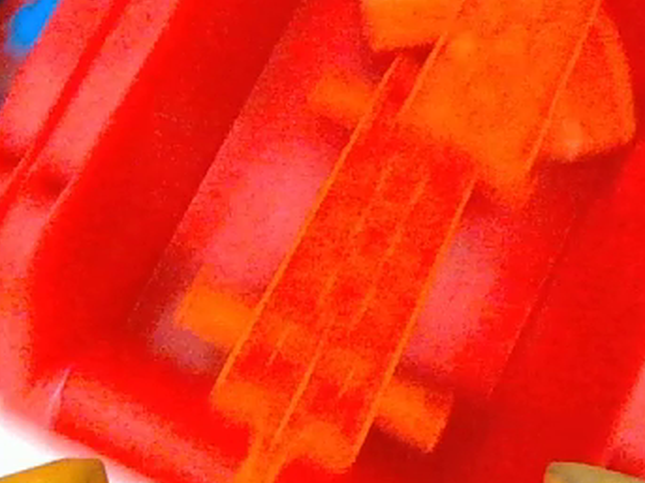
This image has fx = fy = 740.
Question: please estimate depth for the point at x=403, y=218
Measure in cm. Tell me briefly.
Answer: Maybe 17 cm.

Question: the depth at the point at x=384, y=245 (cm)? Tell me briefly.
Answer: Estimated at 16 cm.

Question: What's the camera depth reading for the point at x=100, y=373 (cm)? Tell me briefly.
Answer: About 16 cm from the camera.

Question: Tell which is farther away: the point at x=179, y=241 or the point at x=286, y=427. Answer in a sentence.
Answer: It would be the point at x=179, y=241.

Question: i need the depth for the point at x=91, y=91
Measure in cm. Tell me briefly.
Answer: 13 cm.

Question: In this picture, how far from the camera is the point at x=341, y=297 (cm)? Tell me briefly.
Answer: About 16 cm from the camera.

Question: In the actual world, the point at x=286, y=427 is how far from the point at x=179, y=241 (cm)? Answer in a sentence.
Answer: It's about 7 cm.

